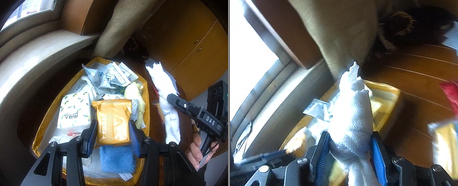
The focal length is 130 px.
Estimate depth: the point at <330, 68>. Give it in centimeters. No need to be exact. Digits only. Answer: 33
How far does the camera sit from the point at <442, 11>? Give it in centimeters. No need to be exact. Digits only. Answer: 32
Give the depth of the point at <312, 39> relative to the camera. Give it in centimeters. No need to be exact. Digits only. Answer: 32
